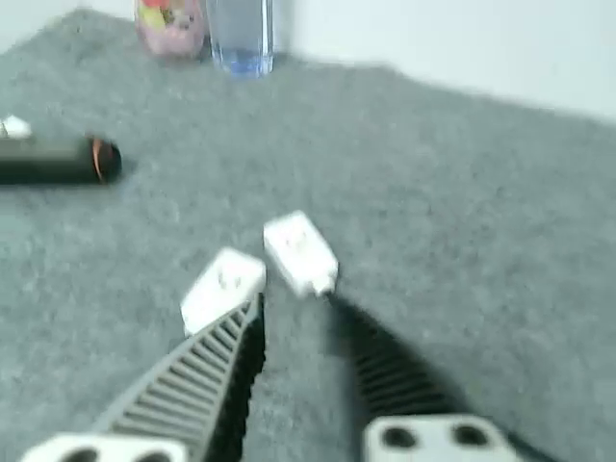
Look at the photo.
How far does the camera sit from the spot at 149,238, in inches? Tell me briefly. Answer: Its depth is about 10.0 inches.
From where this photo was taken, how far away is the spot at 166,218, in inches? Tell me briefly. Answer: About 10.4 inches from the camera.
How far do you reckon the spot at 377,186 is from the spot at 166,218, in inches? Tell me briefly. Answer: Around 5.4 inches, point to point.
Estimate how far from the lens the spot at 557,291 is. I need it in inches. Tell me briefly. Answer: I'd estimate 9.9 inches.
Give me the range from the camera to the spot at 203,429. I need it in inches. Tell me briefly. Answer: I'd estimate 3.1 inches.
